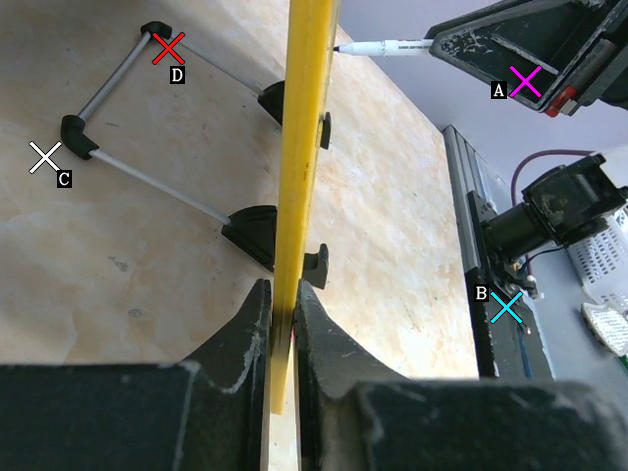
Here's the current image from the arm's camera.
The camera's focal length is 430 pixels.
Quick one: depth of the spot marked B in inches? 20.2 inches
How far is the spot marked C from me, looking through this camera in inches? 7.7 inches
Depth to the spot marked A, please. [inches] 11.1 inches
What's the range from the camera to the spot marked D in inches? 12.3 inches
